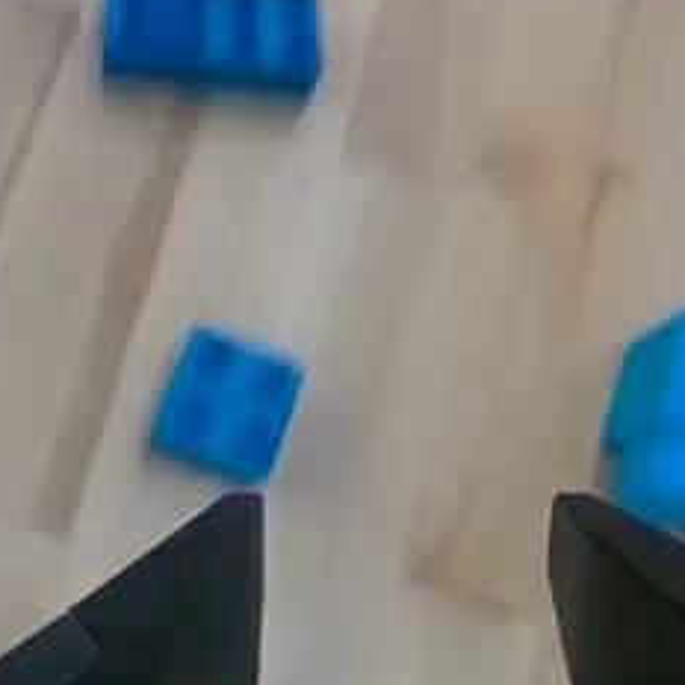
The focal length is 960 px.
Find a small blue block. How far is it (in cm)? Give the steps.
Location: (219, 426)
Edges: (205, 468), (250, 343)
Apparent size = √((250 − 205)² + (468 − 343)²) = 133 px
Actual size ≈ 3.4 cm
Depth = focal length × actual size ÷ apparent size = 960 × 3.4 ÷ 133 = 24.5 cm
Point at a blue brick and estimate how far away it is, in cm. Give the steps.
Location: (214, 28)
Edges: (106, 15), (320, 36)
Apparent size = √((320 − 106)² + (36 − 15)²) = 215 px
Actual size ≈ 6.2 cm
Depth = focal length × actual size ÷ apparent size = 960 × 6.2 ÷ 215 = 27.7 cm
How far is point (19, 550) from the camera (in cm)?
23.3
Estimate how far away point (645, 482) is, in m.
0.269
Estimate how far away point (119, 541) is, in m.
0.241
